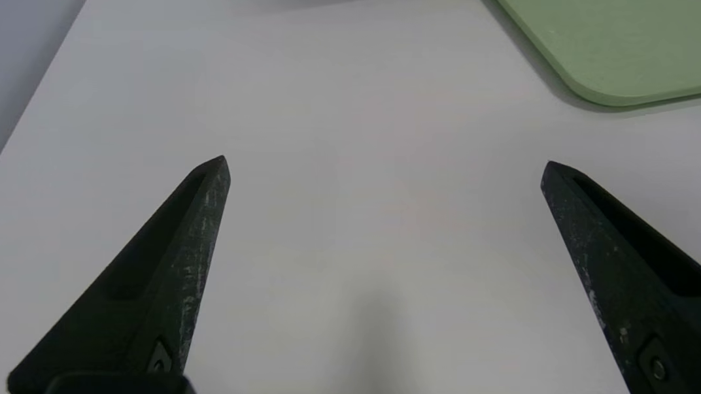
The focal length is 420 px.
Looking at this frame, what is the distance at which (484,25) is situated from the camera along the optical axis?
366 mm

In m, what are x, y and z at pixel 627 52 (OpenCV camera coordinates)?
(0.214, -0.112, 0.319)

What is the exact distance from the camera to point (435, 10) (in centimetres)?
39.1

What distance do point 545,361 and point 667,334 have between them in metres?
0.13

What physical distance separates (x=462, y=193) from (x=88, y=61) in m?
0.36

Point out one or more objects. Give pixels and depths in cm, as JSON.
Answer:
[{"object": "table", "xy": [352, 144], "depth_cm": 28.7}]

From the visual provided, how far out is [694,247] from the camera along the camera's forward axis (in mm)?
216

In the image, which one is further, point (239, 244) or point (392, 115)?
point (392, 115)

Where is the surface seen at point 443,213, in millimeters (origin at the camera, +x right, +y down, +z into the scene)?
(53, 10, 243)

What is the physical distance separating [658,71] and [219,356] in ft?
1.14

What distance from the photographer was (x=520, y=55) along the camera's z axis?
0.33 metres

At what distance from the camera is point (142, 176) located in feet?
0.94

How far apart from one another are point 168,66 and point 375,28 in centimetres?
18.9

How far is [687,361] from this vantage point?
2.74 inches

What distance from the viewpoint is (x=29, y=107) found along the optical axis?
0.35 metres

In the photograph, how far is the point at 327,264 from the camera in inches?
9.04

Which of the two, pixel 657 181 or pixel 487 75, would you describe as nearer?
pixel 657 181

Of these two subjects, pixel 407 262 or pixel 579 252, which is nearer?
pixel 579 252
